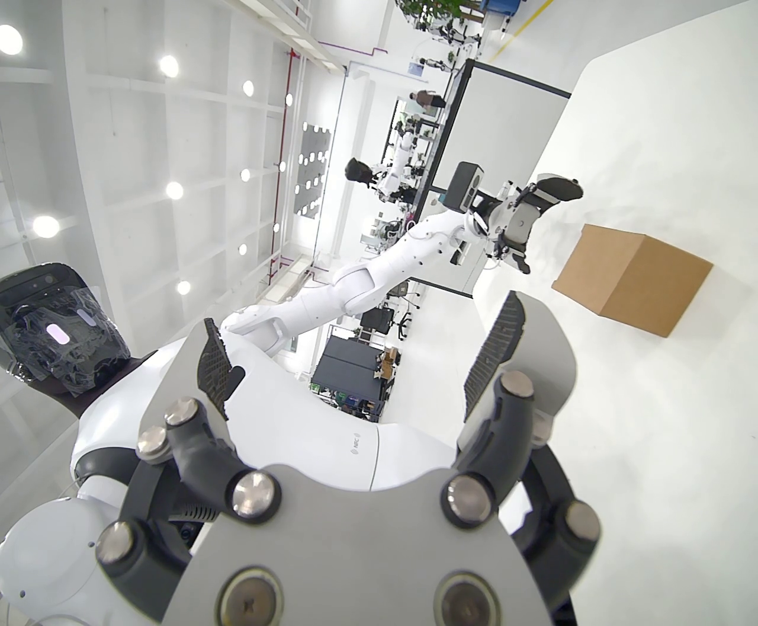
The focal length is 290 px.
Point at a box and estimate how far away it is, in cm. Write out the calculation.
Position in the image: (632, 279)
Endpoints: (613, 319), (649, 236)
Apparent size = sqrt((649 - 613)**2 + (319 - 236)**2) = 90 px
True size ~ 7.9 cm
Depth = focal length * true size / apparent size = 290 * 7.9 / 90 = 25.5 cm
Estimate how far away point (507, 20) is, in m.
3.54
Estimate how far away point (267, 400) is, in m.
0.46
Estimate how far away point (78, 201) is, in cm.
294.8
